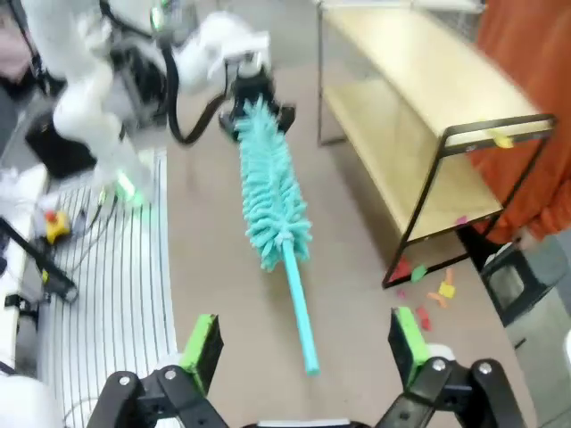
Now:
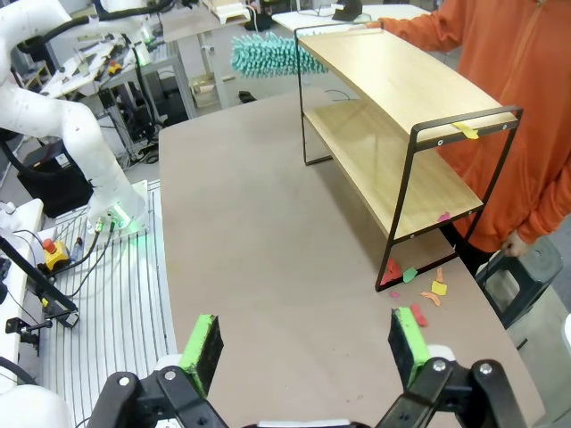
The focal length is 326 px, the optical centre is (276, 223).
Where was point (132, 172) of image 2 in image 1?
[141, 136]
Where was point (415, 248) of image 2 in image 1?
[427, 246]
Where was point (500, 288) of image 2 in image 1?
[503, 284]
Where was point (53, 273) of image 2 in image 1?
[55, 245]
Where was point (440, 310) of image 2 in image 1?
[445, 311]
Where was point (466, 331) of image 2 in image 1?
[472, 337]
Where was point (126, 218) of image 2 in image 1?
[130, 191]
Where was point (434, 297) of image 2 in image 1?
[440, 299]
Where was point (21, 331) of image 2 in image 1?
[20, 307]
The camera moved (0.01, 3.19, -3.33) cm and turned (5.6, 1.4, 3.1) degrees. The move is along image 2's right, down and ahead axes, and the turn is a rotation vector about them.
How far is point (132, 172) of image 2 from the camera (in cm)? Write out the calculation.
Match in image 1: (141, 136)
Lens distortion: too large to triangulate
Depth by eye ≈ 235.8 cm
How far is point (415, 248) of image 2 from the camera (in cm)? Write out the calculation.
Match in image 1: (427, 246)
Lens distortion: too large to triangulate
Depth by eye ≈ 61.1 cm
